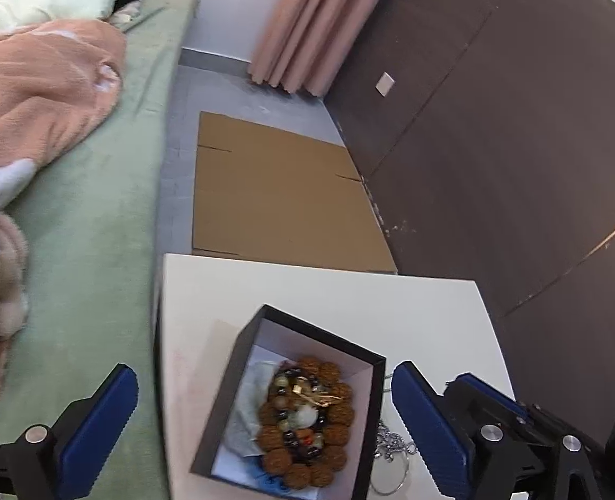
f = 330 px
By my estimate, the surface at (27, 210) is 21.8 cm from the camera.
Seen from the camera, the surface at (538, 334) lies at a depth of 63.2 cm.
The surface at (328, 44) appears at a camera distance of 138.8 cm.
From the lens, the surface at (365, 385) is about 23.2 cm away.
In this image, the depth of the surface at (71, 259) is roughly 21.9 cm.
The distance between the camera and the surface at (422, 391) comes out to 8.9 cm.
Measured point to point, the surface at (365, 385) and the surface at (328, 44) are 161.3 cm apart.
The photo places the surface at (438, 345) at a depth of 35.6 cm.
